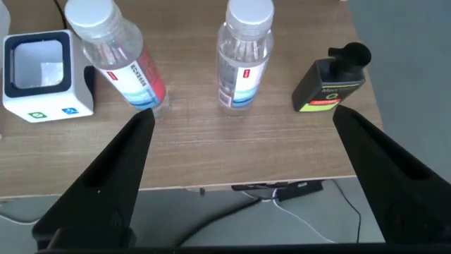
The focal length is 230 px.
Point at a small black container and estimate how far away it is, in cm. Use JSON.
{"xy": [328, 80], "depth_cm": 29.2}
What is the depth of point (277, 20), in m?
0.44
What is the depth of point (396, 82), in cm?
120.9
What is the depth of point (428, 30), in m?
1.29
